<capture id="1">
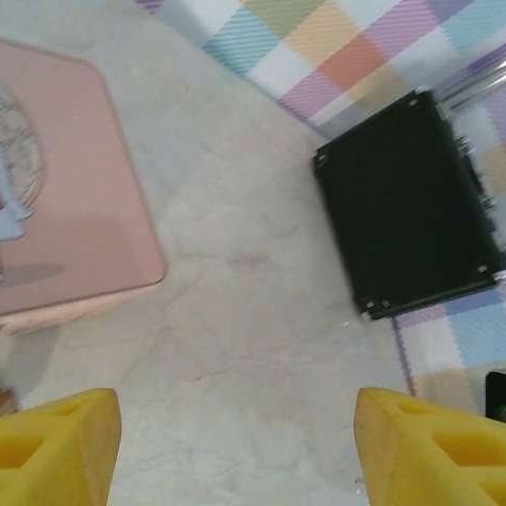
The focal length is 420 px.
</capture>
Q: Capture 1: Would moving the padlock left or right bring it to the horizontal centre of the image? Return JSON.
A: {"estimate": "right"}
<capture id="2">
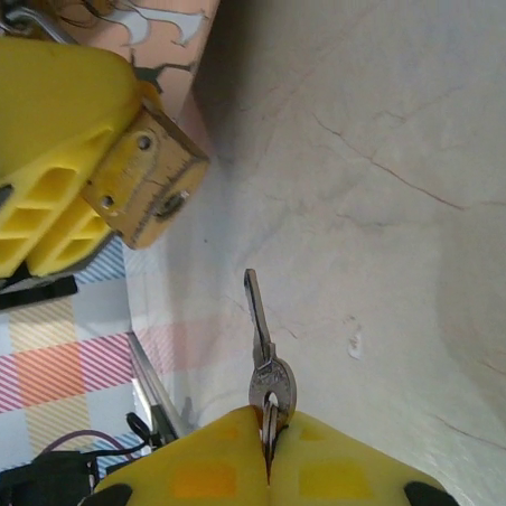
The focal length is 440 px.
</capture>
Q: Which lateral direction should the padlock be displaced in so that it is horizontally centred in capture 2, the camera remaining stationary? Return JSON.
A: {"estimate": "right"}
